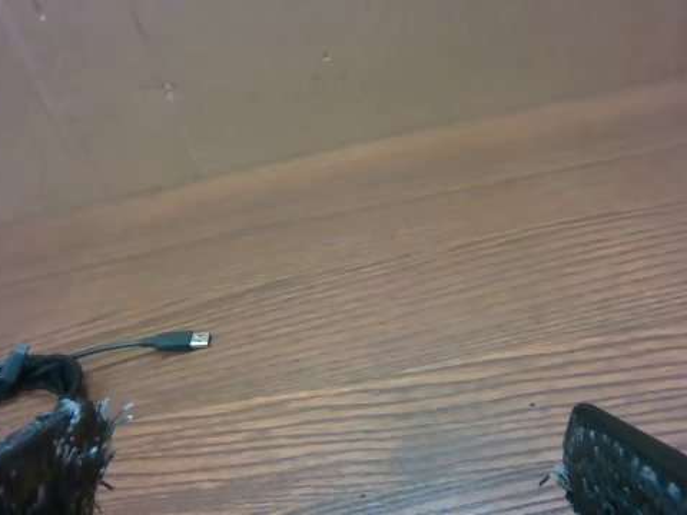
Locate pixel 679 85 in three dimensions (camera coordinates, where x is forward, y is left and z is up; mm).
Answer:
(544, -396, 204)

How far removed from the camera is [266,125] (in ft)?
1.89

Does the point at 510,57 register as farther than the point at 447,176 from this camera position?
Yes

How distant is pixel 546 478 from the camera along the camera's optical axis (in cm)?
22.0

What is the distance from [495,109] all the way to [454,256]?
11.91 inches

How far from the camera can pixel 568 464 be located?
0.10 meters

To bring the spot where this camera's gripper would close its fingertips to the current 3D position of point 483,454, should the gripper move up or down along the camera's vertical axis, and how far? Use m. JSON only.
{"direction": "down", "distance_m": 0.065}

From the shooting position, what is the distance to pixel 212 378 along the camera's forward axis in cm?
31.6

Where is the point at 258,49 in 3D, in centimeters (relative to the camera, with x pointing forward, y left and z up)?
(52.8, 9.7, 23.9)

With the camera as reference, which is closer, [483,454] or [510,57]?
[483,454]

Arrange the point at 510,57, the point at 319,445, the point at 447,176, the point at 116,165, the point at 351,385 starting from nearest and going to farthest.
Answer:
the point at 319,445
the point at 351,385
the point at 447,176
the point at 510,57
the point at 116,165

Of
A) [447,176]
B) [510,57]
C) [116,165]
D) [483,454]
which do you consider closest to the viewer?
[483,454]

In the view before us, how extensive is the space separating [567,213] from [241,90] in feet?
1.27

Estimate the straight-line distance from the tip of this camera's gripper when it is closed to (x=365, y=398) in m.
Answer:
0.19

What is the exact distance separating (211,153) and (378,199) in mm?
251

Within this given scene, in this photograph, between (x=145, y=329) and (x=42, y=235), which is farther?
(x=42, y=235)

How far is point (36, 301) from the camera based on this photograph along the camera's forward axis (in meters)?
0.44

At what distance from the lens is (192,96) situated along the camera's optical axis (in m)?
0.55

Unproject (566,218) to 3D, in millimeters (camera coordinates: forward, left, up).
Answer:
(380, -182, 32)

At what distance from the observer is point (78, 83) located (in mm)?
537

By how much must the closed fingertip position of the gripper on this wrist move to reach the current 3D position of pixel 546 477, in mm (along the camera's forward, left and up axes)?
(125, -97, -70)

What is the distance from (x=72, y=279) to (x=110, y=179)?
19.0 centimetres

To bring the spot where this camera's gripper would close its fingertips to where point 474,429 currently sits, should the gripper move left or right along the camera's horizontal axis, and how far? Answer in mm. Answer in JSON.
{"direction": "right", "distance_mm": 70}

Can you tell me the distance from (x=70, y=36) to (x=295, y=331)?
438mm

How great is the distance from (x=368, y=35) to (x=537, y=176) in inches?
9.88

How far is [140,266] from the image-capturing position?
0.46m

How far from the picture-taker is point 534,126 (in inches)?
20.87
